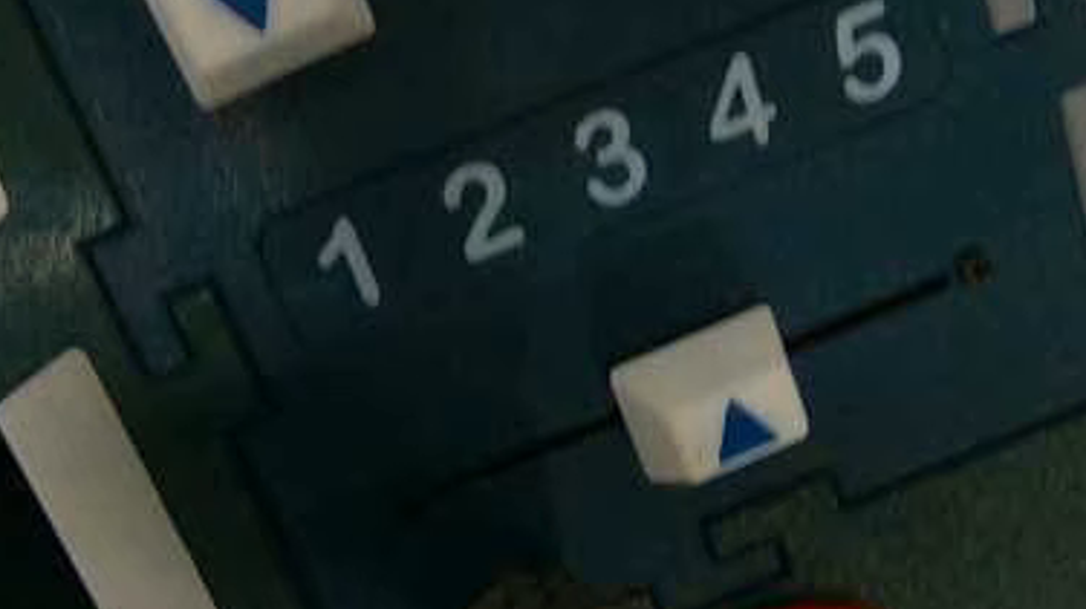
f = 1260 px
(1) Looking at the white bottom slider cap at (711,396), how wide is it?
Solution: A gripper closing on the white bottom slider cap at (711,396) needs an opening of about 1.9 centimeters.
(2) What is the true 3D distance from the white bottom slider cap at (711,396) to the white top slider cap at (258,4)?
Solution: The 3D distance between the white bottom slider cap at (711,396) and the white top slider cap at (258,4) comes to 6.1 centimeters.
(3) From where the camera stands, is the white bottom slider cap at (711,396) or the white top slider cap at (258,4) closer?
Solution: Comparing the white bottom slider cap at (711,396) with the white top slider cap at (258,4), the nearer to the camera is the white top slider cap.
